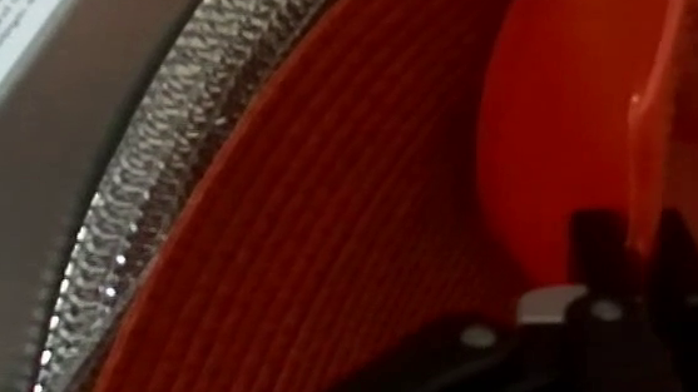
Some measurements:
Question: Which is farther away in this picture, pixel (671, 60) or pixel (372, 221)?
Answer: Pixel (372, 221)

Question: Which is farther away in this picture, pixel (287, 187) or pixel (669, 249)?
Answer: Pixel (287, 187)

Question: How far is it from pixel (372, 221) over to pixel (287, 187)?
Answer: Roughly 2.5 centimetres

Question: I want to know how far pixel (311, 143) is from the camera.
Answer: Roughly 17.5 centimetres

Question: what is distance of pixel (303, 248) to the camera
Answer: Roughly 18.0 centimetres

